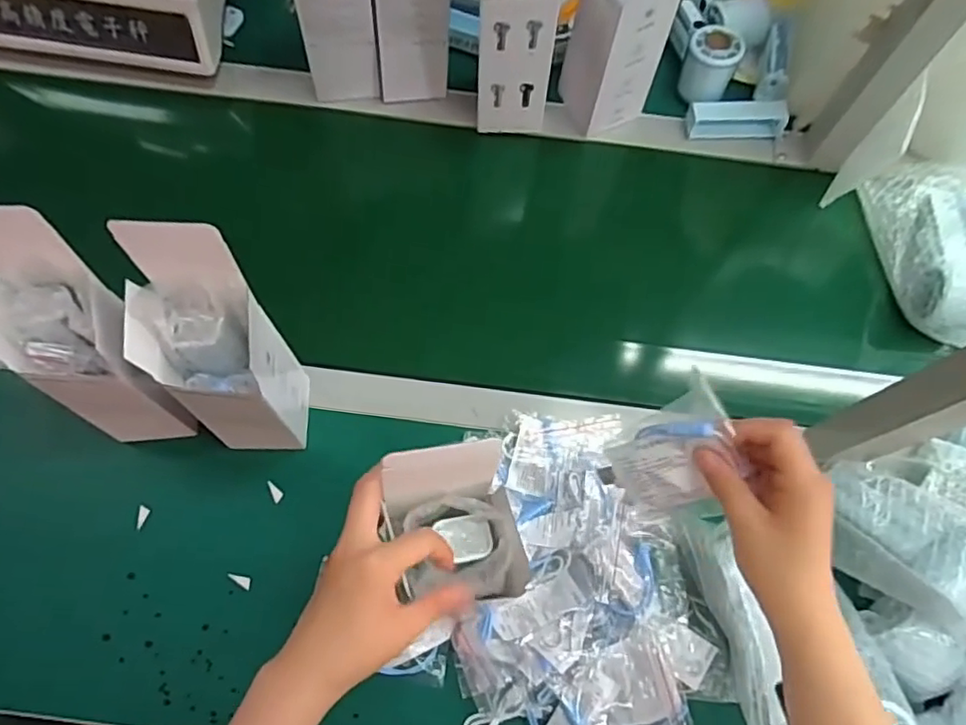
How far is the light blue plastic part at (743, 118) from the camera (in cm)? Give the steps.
Opposite edges: (684, 120), (788, 120)
Physical span ≈ 11.4 cm
Span in pixels = 788 − 684 = 104 px
Focal length ≈ 630 px
Distance from the camera = focal length × physical span / span in pixels = 630 × 11.4 / 104 = 69.1 cm
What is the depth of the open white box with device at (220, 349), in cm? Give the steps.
Opposite edges: (126, 220), (269, 450)
Physical span ≈ 20.9 cm
Span in pixels = √((269 − 126)² + (450 − 220)²) = 271 px
Distance from the camera = focal length × physical span / span in pixels = 630 × 20.9 / 271 = 48.6 cm
